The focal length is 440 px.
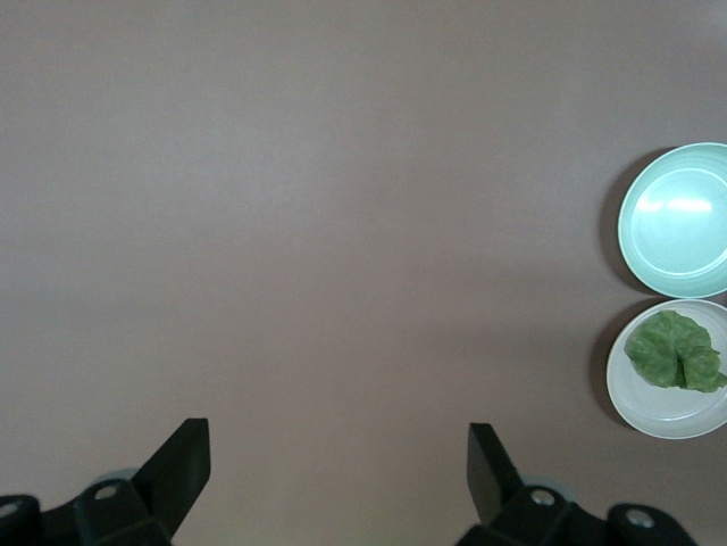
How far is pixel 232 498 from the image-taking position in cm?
66.5

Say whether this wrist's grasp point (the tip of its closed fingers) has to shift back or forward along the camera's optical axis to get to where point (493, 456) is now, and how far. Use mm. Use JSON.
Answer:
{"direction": "back", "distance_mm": 39}

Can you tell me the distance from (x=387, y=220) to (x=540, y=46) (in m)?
0.294

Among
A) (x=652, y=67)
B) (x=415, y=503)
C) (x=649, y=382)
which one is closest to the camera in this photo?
(x=652, y=67)

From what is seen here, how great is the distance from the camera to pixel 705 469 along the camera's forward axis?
24.99 inches

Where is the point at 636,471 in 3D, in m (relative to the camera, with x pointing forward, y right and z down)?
(0.639, 0.395, 0.283)

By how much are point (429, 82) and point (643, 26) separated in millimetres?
275

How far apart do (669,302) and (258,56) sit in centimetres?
63.2

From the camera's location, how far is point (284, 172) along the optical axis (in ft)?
1.939

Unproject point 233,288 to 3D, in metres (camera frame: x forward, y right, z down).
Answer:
(0.617, -0.187, 0.015)

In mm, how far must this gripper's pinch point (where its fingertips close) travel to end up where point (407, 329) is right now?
459

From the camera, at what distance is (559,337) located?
2.014 feet

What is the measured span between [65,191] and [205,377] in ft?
1.055

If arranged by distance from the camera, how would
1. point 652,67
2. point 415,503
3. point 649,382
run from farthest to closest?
point 415,503 → point 649,382 → point 652,67

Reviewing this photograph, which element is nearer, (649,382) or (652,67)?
(652,67)

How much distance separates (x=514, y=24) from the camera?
1.820ft

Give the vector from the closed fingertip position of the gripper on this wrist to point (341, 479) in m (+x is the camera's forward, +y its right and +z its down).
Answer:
(0.491, -0.028, 0.238)

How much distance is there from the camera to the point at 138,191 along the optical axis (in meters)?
0.600

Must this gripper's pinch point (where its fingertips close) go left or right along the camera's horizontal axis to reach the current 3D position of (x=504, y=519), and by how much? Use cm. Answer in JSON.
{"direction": "right", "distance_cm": 4.0}

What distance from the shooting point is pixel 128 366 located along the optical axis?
638 mm

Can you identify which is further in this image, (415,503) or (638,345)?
(415,503)

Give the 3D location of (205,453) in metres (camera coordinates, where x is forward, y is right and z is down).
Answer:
(0.147, -0.055, 0.059)

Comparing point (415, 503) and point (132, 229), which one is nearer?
point (132, 229)

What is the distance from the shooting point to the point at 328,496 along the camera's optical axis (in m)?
0.660

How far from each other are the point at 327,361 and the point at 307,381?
0.043 meters

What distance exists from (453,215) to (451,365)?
21.0 centimetres

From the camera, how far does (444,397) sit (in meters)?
0.631
